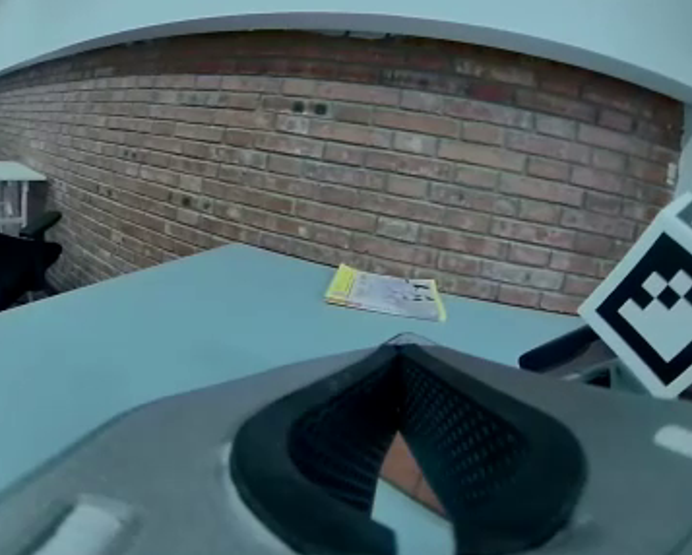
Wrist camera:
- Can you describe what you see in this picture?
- My gripper is in front of a pale blue table with a flat, yellow-edged printed item on it, with a brick wall behind and a black-and-white marker on the right.
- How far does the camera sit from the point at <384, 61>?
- 64cm
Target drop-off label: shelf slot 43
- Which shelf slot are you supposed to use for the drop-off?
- I should use shelf slot 43.
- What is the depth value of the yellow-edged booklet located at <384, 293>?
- 69cm
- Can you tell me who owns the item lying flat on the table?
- I can't tell who owns it
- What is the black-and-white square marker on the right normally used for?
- Visual tracking or position finding
